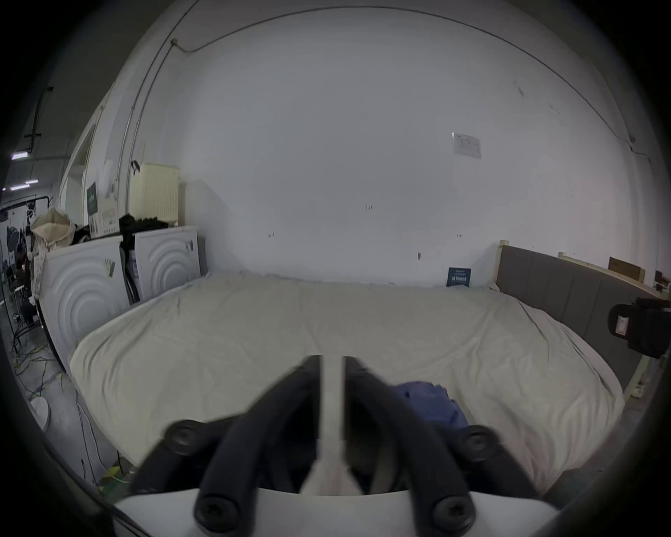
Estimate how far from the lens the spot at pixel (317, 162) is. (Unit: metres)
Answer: 1.141
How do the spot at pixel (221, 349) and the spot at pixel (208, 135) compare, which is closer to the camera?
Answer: spot at pixel (221, 349)
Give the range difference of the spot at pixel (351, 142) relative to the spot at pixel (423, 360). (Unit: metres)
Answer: 0.613
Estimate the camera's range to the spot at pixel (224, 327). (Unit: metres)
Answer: 0.586
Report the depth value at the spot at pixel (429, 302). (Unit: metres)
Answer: 0.863
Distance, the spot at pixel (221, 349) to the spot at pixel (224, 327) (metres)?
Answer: 0.129
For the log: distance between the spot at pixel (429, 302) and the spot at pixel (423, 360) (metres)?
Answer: 0.453
